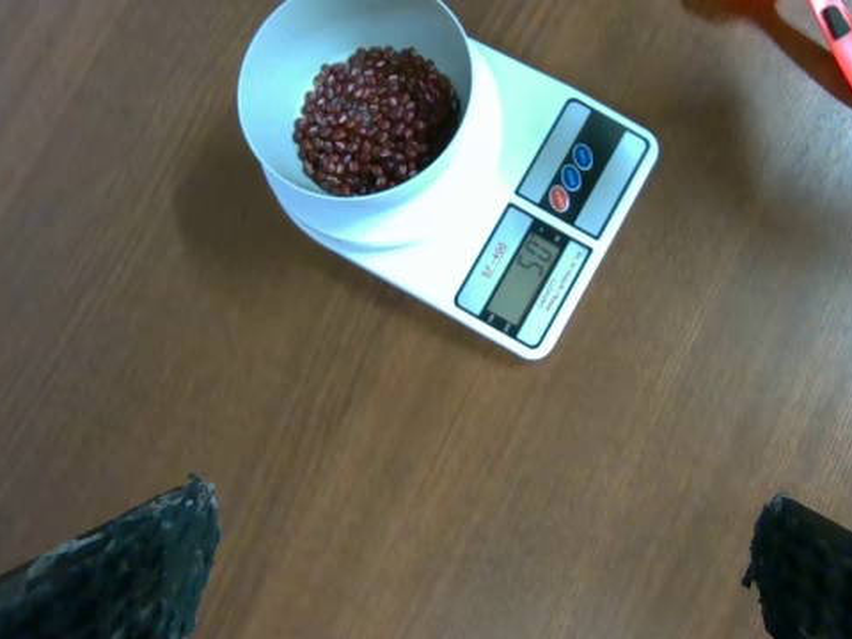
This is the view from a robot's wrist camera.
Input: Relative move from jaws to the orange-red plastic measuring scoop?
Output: 21.2 centimetres right, then 6.9 centimetres up, then 30.5 centimetres forward.
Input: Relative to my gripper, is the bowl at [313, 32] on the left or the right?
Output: Left.
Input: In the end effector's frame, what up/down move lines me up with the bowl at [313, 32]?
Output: 7.6 centimetres up.
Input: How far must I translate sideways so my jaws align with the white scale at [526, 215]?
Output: 1.9 centimetres right.
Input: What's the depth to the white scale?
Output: ~33.5 centimetres.
